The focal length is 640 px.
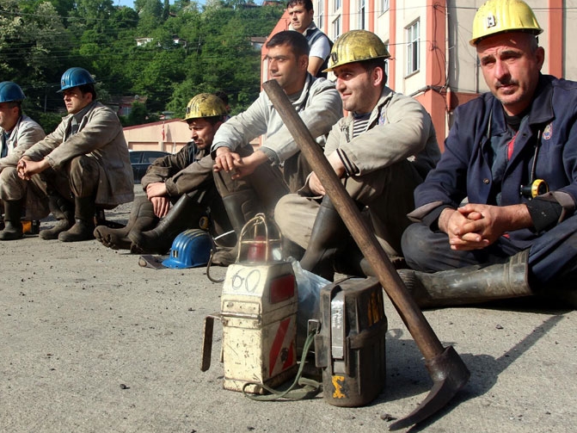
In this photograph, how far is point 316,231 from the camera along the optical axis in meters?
3.46

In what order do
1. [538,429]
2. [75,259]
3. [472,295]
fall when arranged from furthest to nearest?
1. [75,259]
2. [472,295]
3. [538,429]

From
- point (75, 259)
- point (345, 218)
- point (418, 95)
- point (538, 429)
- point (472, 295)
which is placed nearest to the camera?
point (538, 429)

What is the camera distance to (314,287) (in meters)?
2.55

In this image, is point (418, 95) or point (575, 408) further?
point (418, 95)

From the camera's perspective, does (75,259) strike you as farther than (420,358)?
Yes

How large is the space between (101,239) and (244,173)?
204cm

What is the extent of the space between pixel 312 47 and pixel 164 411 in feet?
16.0

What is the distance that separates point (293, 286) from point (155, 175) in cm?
389

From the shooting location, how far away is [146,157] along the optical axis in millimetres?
34767

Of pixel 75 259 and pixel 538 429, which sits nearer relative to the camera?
pixel 538 429

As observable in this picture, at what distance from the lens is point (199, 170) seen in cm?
521

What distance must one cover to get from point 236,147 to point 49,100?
77986 mm

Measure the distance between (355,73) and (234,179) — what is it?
1238mm

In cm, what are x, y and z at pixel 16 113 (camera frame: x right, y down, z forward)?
(-324, -123, 764)

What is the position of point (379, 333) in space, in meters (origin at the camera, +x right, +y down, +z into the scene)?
(0.30, 0.39, 2.15)

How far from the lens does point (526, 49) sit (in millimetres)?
3138

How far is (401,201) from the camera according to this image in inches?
149

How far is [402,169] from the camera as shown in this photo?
370 cm

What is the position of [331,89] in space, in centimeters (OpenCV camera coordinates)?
(31, -92, 468)

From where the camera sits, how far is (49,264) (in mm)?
5242

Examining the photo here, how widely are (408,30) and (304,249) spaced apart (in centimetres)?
2029

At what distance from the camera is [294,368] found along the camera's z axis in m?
2.34
